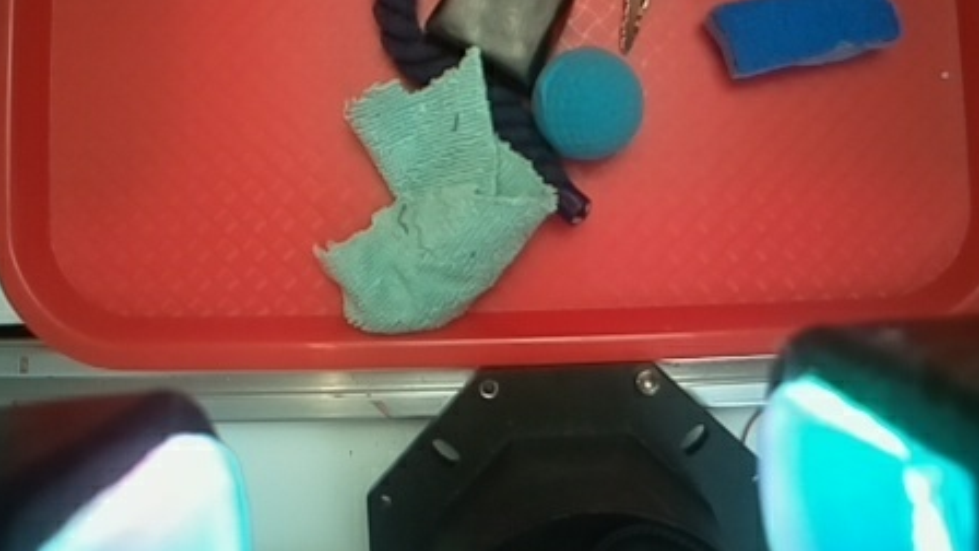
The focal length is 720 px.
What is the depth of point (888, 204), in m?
0.293
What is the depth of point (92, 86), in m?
0.285
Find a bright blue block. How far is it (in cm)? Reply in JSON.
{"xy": [803, 25], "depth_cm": 27.6}
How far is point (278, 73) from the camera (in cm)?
28.7
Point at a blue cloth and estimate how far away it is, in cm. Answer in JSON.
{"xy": [427, 221], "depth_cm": 26.1}
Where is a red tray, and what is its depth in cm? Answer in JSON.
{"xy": [66, 84], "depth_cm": 28.4}
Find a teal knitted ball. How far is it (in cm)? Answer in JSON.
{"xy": [591, 106], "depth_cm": 25.8}
